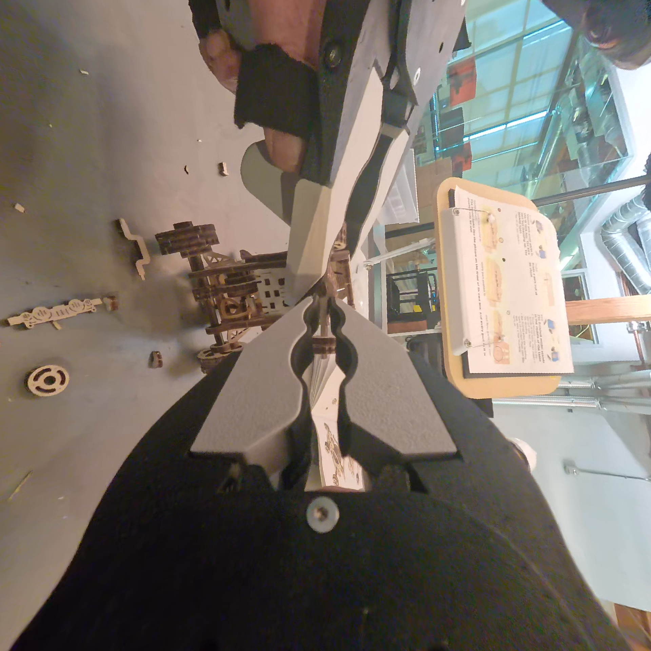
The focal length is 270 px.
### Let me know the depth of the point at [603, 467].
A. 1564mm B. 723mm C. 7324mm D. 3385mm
D. 3385mm

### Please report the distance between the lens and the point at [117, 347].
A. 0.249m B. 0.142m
B. 0.142m

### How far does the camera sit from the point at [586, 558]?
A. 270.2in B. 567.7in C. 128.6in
C. 128.6in

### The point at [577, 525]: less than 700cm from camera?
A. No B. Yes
B. Yes

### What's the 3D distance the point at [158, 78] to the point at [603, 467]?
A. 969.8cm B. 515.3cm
B. 515.3cm

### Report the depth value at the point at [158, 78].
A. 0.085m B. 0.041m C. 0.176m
C. 0.176m

